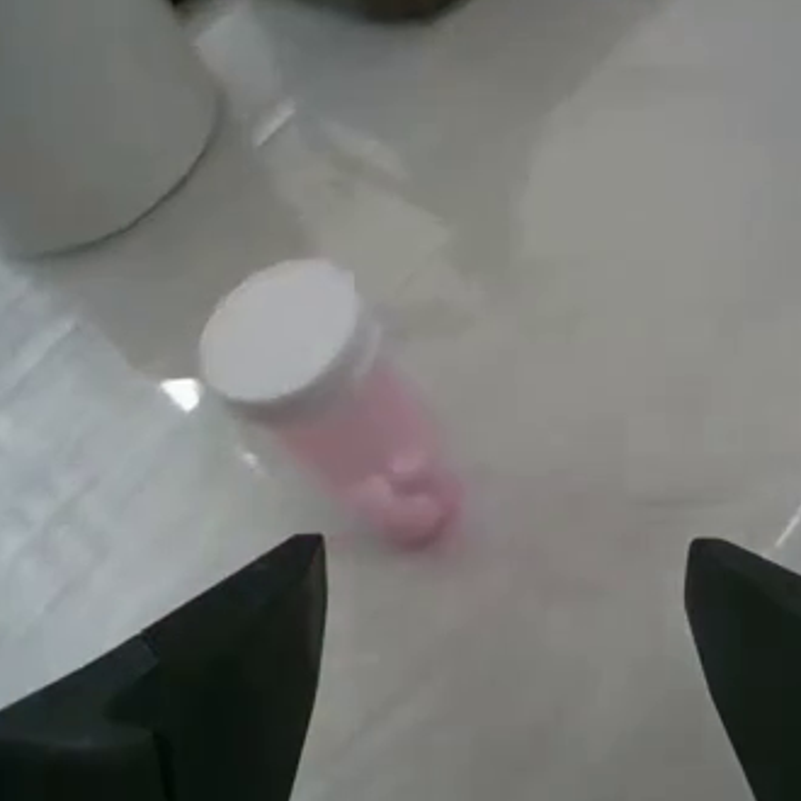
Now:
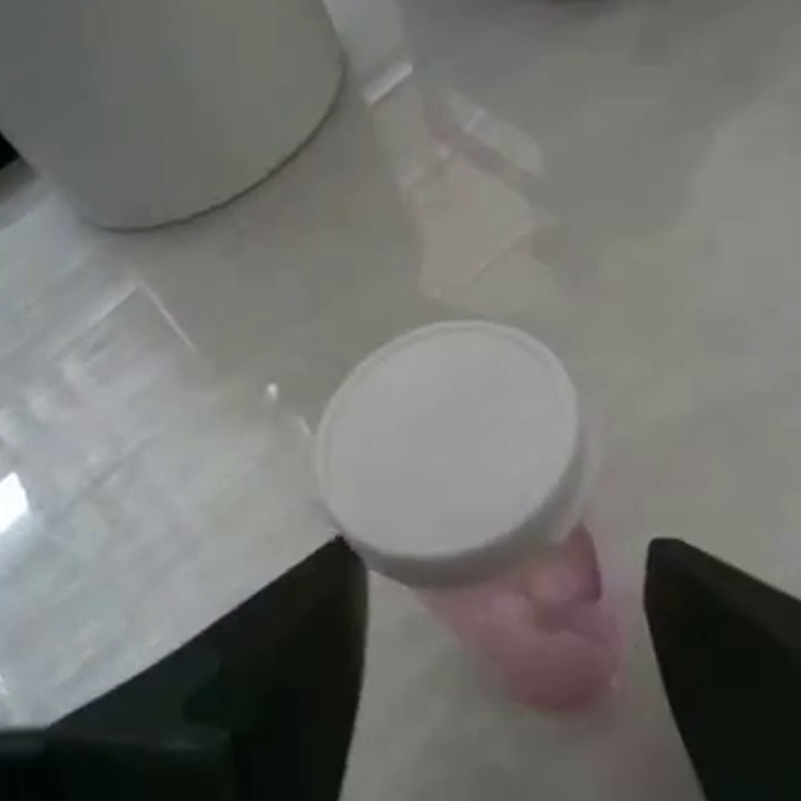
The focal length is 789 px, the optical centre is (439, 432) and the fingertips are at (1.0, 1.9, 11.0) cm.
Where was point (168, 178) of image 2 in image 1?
[79, 209]
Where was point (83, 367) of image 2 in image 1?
[14, 420]
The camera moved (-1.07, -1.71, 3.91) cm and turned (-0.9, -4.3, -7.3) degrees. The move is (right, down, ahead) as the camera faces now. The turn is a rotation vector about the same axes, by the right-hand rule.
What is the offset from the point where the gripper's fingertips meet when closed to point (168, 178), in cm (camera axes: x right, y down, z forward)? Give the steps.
Match in image 1: (79, 209)
Lens distortion: small, but the parallax is too slight for a reliable depth
Depth by eye ≈ 19.7 cm
Right of the camera = (x − centre x) × depth ÷ focal length = (168 − 439) × 19.7 ÷ 789 = -6.8 cm
Down from the camera = (y − centre y) × depth ÷ focal length = (178 − 432) × 19.7 ÷ 789 = -6.3 cm
From the fingertips = (right, down, depth) − fingertips = (-6.8, -6.3, 19.7) − (1.0, 1.9, 11.0) = (-7.8, -8.2, 8.7) cm
If I closed now, would that point be between the fingertips? no
